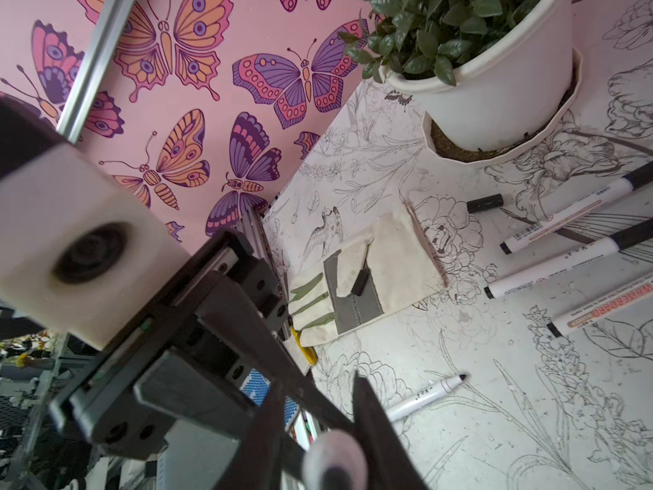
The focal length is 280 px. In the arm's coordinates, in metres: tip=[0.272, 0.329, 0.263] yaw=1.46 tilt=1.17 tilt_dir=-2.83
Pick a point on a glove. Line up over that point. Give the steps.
Glove: at (394, 250)
Spot straight below the gripper: (503, 402)
Offset right in the picture ≈ -0.077 m
Offset up in the picture ≈ 0.171 m
Picture right, in the arm's axes = (cos(yaw), sin(yaw)) = (cos(1.46), sin(1.46)) = (0.111, 0.994)
Picture up, in the arm's axes = (-sin(yaw), cos(yaw)) = (-0.994, 0.111)
Move = offset right × picture right + offset up × picture up = -0.077 × (0.111, 0.994) + 0.171 × (-0.994, 0.111) = (-0.179, -0.058) m
Target = tip + move = (0.272, 0.329) + (-0.179, -0.058) = (0.093, 0.271) m
Length of the move = √((-0.179)² + (-0.058)²) = 0.188 m
Lined up already (within 0.02 m)? 0.188 ≥ 0.02, so no
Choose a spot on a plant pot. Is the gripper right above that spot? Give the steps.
Plant pot: at (504, 96)
Spot straight below the gripper: (503, 402)
Offset right in the picture ≈ 0.093 m
Offset up in the picture ≈ 0.232 m
Picture right, in the arm's axes = (cos(yaw), sin(yaw)) = (cos(1.46), sin(1.46)) = (0.111, 0.994)
Picture up, in the arm's axes = (-sin(yaw), cos(yaw)) = (-0.994, 0.111)
Move = offset right × picture right + offset up × picture up = 0.093 × (0.111, 0.994) + 0.232 × (-0.994, 0.111) = (-0.220, 0.118) m
Target = tip + move = (0.272, 0.329) + (-0.220, 0.118) = (0.052, 0.447) m
Length of the move = √((-0.220)² + 0.118²) = 0.250 m
Lined up (within 0.02 m)? 0.250 ≥ 0.02, so no
